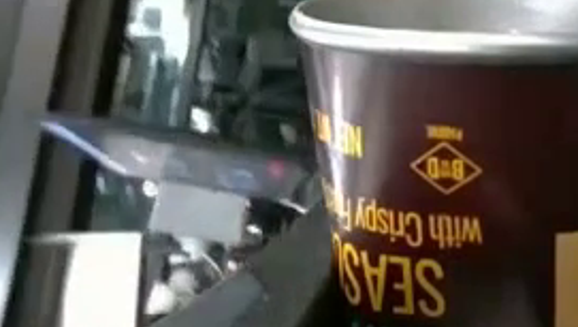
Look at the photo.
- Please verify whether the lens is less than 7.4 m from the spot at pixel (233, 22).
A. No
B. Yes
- B
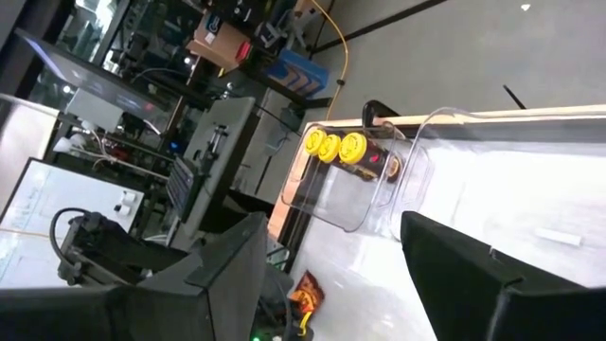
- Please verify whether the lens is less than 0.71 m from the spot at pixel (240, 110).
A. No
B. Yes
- A
